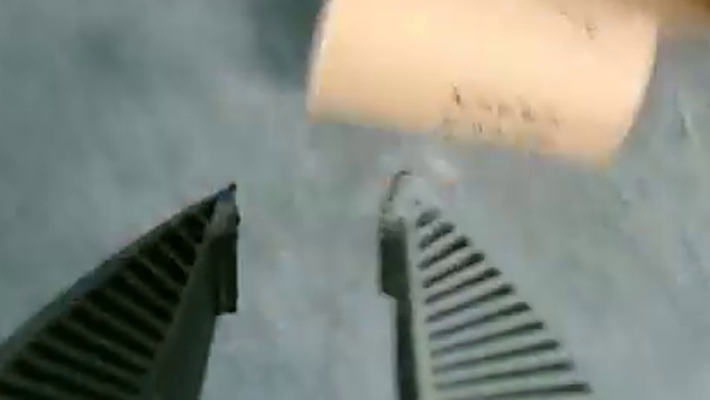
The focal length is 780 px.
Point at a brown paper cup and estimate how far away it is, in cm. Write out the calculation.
Position in the image: (448, 35)
Opposite edges: (326, 2), (638, 106)
Size in the image = sqrt((638 - 326)**2 + (106 - 2)**2) = 329 px
Actual size ~ 8.8 cm
Depth = focal length * actual size / size in the image = 780 * 8.8 / 329 = 20.9 cm
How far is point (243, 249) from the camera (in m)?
0.267
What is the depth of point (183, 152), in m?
0.279
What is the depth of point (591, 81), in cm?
20.8
